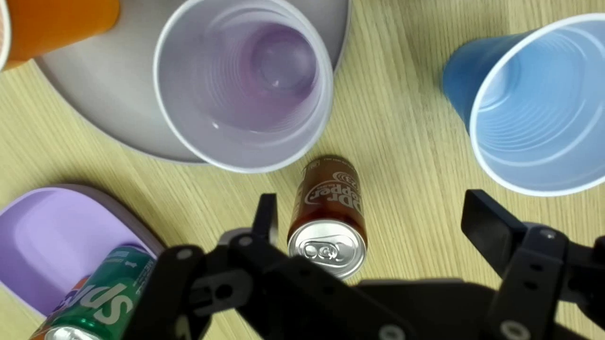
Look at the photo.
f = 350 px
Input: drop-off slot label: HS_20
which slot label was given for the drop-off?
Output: HS_20
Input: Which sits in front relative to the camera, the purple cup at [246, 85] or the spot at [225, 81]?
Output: the spot at [225, 81]
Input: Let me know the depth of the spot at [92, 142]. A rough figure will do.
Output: approx. 0.33 m
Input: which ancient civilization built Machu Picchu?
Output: the Inca
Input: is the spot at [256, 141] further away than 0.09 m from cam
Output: yes
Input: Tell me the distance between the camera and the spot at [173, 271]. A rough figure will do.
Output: approx. 0.10 m
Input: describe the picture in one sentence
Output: A black gripper reaches over a light wood-look table holding soda cans, plastic cups, a grey plate and a purple dish.
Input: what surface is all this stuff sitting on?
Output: light wood-grain tabletop
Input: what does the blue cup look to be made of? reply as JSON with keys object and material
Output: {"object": "blue cup", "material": "plastic"}
